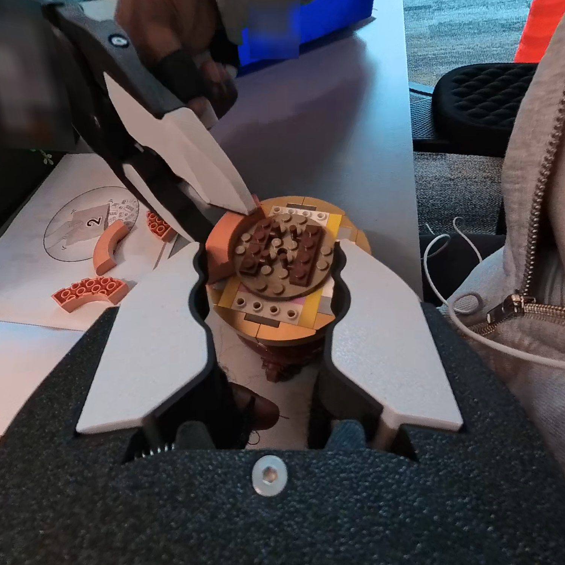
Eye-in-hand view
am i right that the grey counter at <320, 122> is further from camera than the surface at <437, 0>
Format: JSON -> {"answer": false}
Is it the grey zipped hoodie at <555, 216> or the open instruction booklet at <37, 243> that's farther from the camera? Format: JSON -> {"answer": "open instruction booklet"}
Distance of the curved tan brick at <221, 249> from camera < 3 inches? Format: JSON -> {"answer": false}
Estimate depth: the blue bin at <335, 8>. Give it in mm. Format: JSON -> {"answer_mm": 340}
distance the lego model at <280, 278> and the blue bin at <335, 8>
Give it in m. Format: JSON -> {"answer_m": 0.383}
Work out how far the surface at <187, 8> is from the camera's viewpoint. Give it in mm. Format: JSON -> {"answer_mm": 162}
